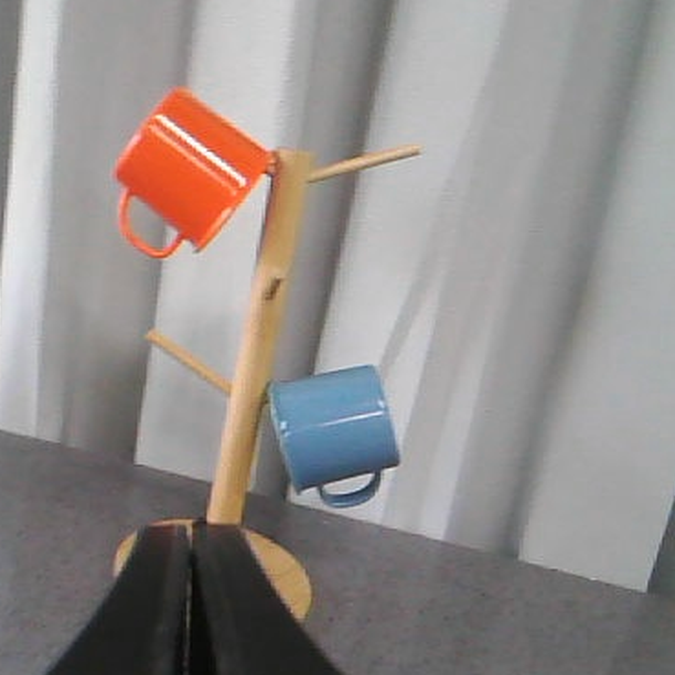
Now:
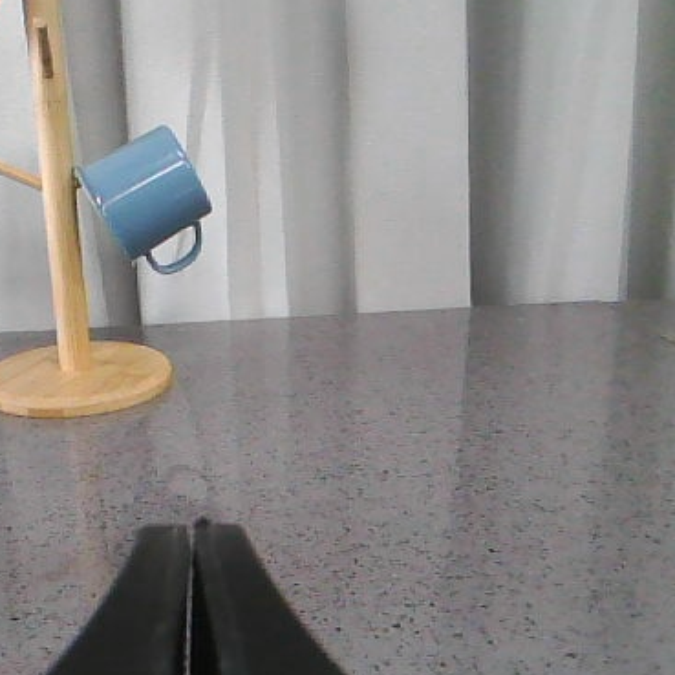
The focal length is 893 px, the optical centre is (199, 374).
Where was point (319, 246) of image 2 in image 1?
[493, 476]
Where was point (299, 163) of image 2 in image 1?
[496, 392]
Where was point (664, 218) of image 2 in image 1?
out of view
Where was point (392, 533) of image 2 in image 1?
out of view
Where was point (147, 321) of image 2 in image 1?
[292, 497]
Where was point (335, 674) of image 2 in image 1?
on the gripper
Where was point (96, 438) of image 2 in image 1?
out of view
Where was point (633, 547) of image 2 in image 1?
out of view
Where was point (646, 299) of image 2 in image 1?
out of view
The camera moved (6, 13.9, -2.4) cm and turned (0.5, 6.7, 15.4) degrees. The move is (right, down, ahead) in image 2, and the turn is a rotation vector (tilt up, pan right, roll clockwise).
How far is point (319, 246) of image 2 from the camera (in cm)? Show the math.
Same point in image 1: (493, 476)
Lens distortion: small
Without the rotation = (493, 476) rotated by (-0.5, -6.7, -15.4) degrees = (399, 415)
Parallax in y = 415 - 246 = 169 px
Pixels from centre = 415 - 374 = 41 px
Depth = (focal length * move down - pixels from centre * move ahead) / parallax = (893 * 13.9 - 41 * (-2.4)) / 169 = (12412.7 - (-98.4)) / 169 = 12511.1 / 169 = 74.0 cm
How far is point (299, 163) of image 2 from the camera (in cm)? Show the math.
Same point in image 1: (496, 392)
Lens distortion: small
Without the rotation = (496, 392) rotated by (-0.5, -6.7, -15.4) degrees = (380, 336)
Parallax in y = 336 - 163 = 173 px
Pixels from centre = 336 - 374 = -38 px
Depth = (focal length * move down - pixels from centre * move ahead) / parallax = (893 * 13.9 - (-38) * (-2.4)) / 173 = (12412.7 - 91.2) / 173 = 12321.5 / 173 = 71.2 cm
